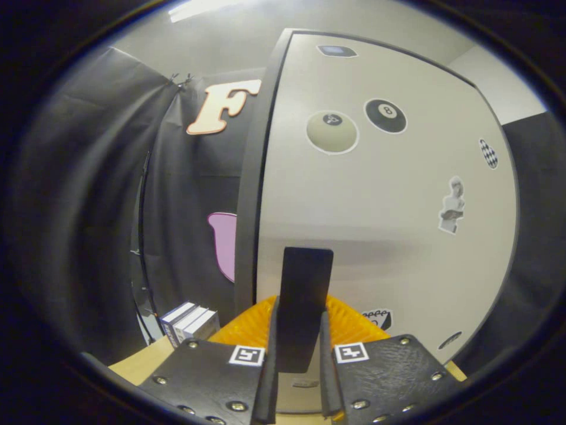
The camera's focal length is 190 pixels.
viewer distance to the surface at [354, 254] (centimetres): 13.4
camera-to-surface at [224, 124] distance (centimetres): 60.3
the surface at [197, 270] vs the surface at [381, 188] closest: surface at [381, 188]
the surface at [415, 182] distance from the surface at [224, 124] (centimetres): 65.9
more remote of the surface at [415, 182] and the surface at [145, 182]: surface at [145, 182]
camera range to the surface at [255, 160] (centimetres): 13.8
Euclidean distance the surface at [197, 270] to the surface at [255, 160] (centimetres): 58.3
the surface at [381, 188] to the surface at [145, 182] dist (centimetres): 78.0
